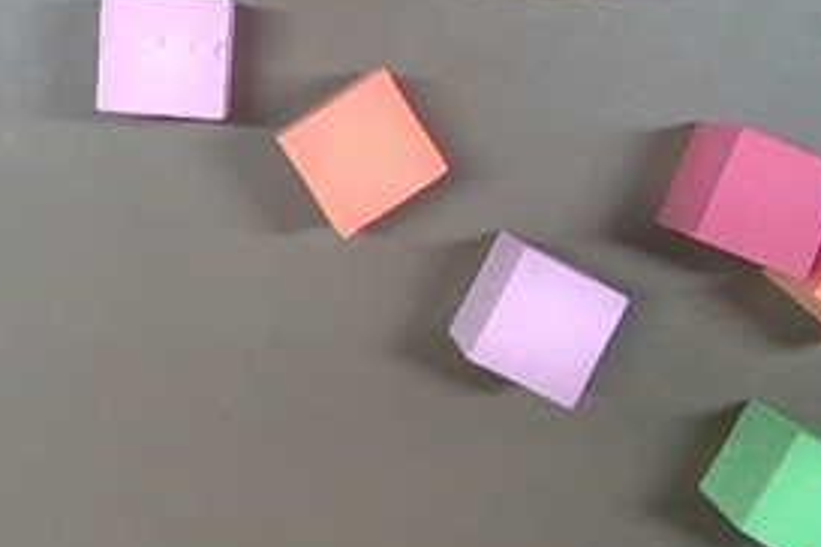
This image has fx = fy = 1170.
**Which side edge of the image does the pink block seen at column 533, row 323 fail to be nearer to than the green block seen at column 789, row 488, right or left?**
Right.

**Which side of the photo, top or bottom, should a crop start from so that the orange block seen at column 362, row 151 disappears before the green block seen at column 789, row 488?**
Top.

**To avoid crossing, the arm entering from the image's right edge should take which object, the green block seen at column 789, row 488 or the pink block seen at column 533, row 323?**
The green block.

